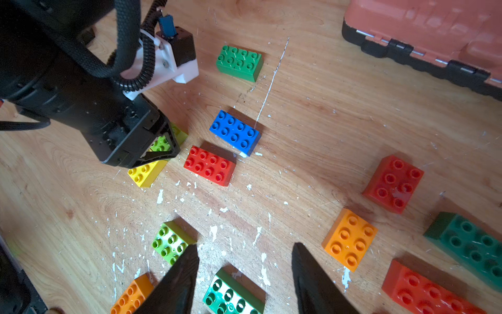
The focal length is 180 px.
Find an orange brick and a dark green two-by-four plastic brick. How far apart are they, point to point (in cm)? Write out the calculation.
Orange brick: at (347, 241), depth: about 18.0 cm
Dark green two-by-four plastic brick: at (452, 232), depth: about 16.3 cm
Difference in the image plane: about 8.9 cm
Depth difference = 18.0 - 16.3 = 1.7 cm
Distance = sqrt(difference in the image plane^2 + depth difference^2) = sqrt(8.9^2 + 1.7^2) = 9.1 cm
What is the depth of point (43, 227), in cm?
30.6
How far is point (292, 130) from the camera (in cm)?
23.6
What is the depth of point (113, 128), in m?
0.175
